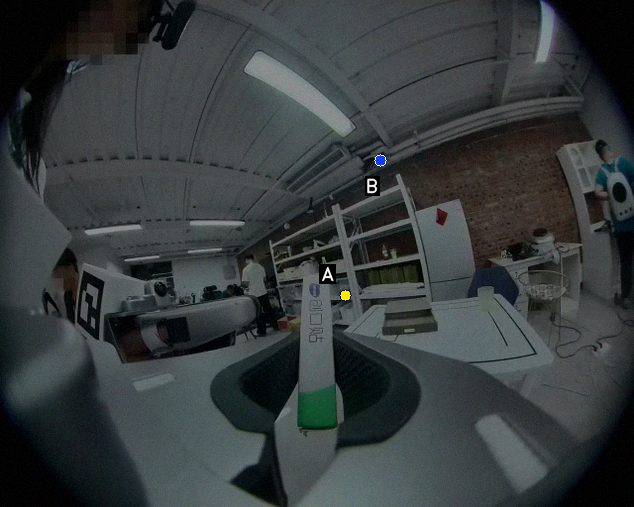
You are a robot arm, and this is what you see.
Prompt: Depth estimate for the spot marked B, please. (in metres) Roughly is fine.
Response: ~2.1 m

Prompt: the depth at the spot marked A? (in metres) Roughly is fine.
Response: ~2.3 m

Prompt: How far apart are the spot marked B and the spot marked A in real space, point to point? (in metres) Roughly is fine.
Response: ~2.3 m

